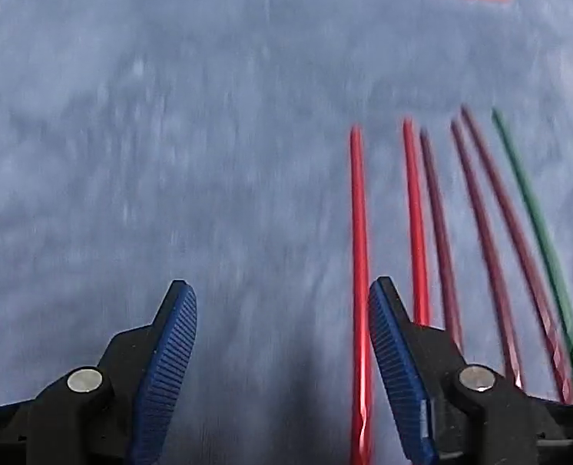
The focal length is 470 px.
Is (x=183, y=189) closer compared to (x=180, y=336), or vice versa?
(x=180, y=336)

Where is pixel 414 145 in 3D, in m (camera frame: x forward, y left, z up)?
(0.250, -0.070, 0.047)

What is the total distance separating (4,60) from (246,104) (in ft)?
0.516

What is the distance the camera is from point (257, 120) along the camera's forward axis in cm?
24.4

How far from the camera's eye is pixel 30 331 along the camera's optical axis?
18.1 centimetres

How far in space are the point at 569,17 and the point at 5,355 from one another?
0.489 meters

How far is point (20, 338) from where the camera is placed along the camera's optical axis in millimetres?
179

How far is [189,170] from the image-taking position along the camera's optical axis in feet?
0.741

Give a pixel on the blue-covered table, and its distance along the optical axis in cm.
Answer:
(125, 129), 23.1 cm

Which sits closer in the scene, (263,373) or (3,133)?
(263,373)

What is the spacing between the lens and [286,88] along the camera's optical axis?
25.6cm

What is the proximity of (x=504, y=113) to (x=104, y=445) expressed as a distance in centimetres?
28.8

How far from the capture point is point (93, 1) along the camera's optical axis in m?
0.270

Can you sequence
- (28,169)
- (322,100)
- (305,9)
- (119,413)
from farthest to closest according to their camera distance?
(305,9), (322,100), (28,169), (119,413)

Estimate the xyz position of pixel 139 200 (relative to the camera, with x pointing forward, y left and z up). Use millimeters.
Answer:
(216, 69, 14)

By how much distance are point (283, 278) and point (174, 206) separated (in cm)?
6.1

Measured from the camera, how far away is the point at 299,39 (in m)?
0.276

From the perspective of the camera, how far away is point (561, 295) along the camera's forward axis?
22.2cm
